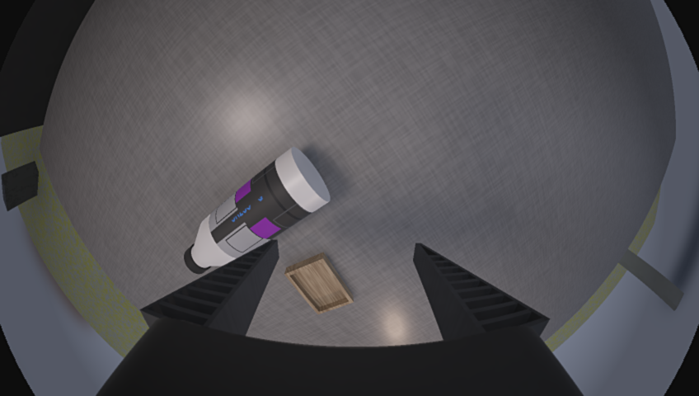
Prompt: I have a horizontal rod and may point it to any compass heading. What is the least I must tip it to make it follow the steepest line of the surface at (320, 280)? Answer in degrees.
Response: 0

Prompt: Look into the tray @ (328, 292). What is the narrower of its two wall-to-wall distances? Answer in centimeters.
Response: 4

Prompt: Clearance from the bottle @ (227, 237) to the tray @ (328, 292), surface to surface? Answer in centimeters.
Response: 4

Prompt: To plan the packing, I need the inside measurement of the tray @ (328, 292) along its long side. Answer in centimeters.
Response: 6

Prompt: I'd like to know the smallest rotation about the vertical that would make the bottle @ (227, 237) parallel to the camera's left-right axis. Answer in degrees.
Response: 33

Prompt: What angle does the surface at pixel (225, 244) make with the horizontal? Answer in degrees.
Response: 3

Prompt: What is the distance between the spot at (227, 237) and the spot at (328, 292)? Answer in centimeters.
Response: 13

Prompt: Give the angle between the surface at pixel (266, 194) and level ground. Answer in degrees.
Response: 23

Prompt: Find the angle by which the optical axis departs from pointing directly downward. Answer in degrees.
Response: 20

